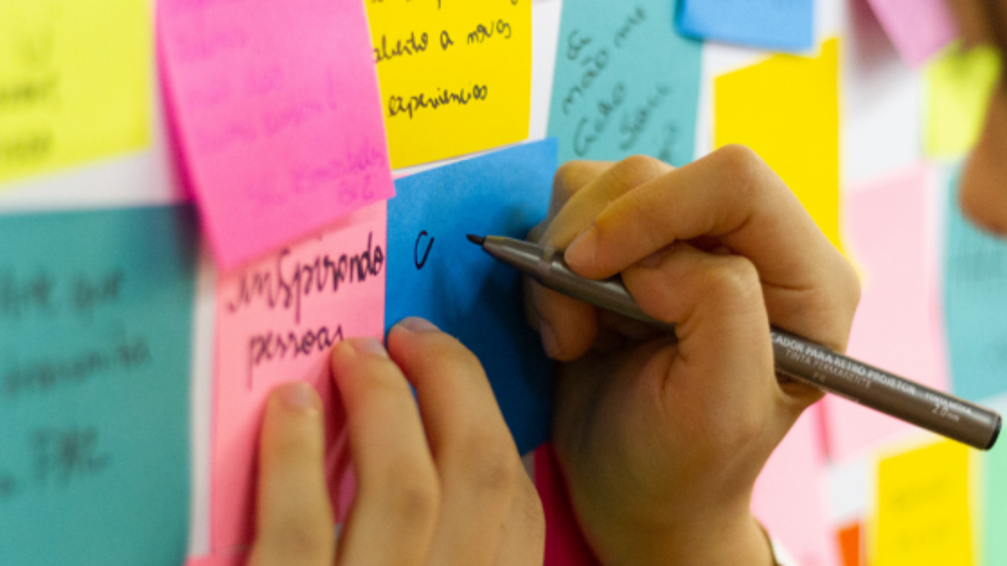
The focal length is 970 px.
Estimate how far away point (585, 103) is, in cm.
25.6
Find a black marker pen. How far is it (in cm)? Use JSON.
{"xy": [786, 351], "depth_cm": 23.3}
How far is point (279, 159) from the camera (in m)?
0.185
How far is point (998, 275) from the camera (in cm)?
40.2
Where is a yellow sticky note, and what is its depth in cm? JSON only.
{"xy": [790, 124], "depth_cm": 31.8}
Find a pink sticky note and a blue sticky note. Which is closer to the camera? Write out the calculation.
Pink sticky note: at (286, 349), depth ≈ 19.4 cm
Blue sticky note: at (472, 272), depth ≈ 23.5 cm
Compare the depths: 19.4 < 23.5
Closer to the camera: pink sticky note
